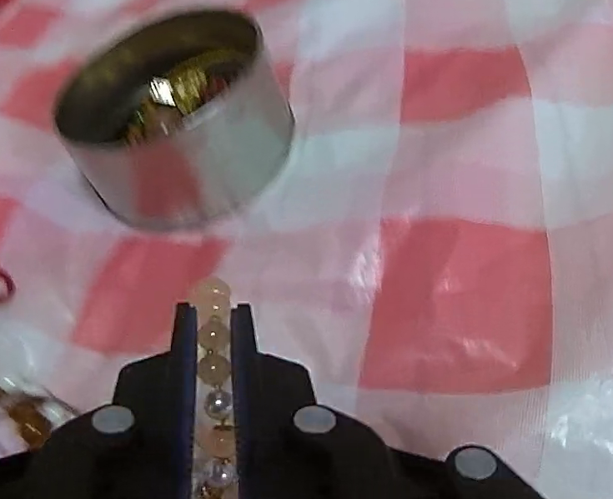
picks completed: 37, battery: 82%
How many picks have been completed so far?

37 picks

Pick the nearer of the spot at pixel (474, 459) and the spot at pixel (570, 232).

spot at pixel (474, 459)

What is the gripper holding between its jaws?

a string of pale beads

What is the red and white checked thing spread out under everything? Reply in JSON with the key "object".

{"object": "tablecloth"}

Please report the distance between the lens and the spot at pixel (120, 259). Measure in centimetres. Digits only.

20.0

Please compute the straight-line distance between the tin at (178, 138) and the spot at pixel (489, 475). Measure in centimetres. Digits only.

14.5

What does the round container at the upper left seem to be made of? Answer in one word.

Metal

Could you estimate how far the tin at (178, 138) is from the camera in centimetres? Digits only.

17.2

